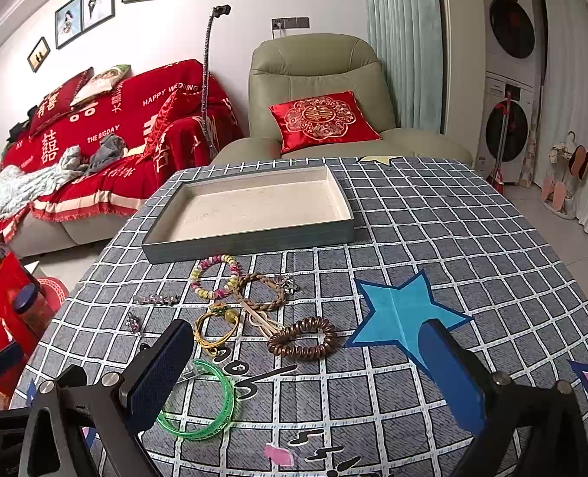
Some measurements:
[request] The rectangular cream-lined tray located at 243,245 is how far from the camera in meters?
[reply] In this image, the depth of the rectangular cream-lined tray located at 243,245 is roughly 0.336 m.
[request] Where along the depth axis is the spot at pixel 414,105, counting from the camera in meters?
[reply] The z-distance from the camera to the spot at pixel 414,105 is 1.168 m.
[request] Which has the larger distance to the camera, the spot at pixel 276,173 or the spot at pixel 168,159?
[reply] Seen from the camera, of the spot at pixel 276,173 and the spot at pixel 168,159 the further one is the spot at pixel 168,159.
